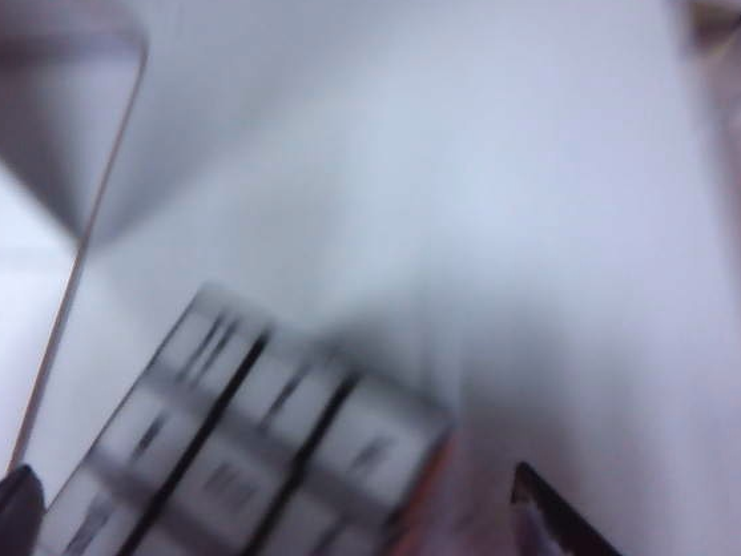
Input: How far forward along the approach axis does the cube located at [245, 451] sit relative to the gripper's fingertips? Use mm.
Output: 7 mm
